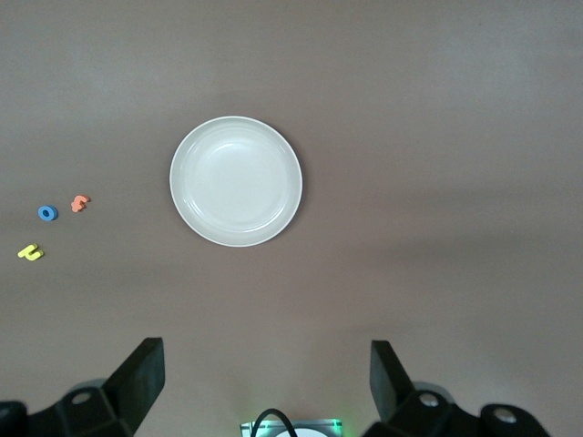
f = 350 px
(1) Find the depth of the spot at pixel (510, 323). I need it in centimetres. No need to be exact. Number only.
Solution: 61
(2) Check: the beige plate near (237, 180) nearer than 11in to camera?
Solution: nope
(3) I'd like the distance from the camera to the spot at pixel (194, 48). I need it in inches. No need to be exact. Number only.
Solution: 20
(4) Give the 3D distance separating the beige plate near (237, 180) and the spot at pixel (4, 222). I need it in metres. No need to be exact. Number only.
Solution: 0.40
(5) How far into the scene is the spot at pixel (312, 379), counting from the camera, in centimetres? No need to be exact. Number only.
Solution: 65
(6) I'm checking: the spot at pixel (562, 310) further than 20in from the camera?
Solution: yep
